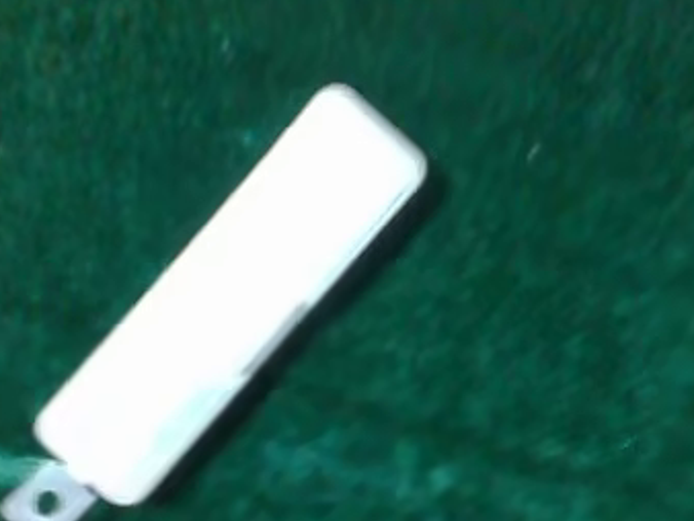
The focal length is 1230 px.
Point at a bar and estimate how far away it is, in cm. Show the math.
Position in the image: (233, 298)
Endpoints: (155, 283), (255, 370)
Span in the image = √((255 - 155)² + (370 - 283)²) = 133 px
True span ≈ 3.6 cm
Distance from the camera = focal length · true span / span in the image = 1230 · 3.6 / 133 = 33.3 cm
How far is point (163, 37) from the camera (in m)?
0.34
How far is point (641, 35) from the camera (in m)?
0.34
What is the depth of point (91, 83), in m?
0.34
